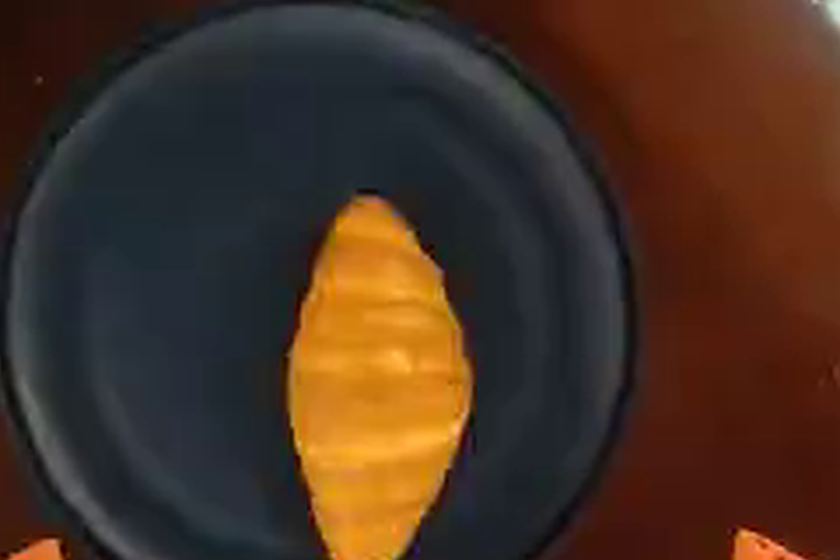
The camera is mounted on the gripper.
Question: Which side of the image centre is crowded by the round dark plate near <180, 197>, left or right?
Answer: left

Question: Would recording the width of the orange-brown croissant in place of the width of the round dark plate near <180, 197> underestimate or overestimate the true width of the round dark plate near <180, 197>?
Answer: underestimate

Question: If a sorter got both items wrong, which would it have put in the 'large' bin: the orange-brown croissant or the round dark plate near <180, 197>?
Answer: the orange-brown croissant

Question: For a person standing where the camera is and facing the same way, which hand, right or left, is nearer to the round dark plate near <180, 197>?
Answer: left

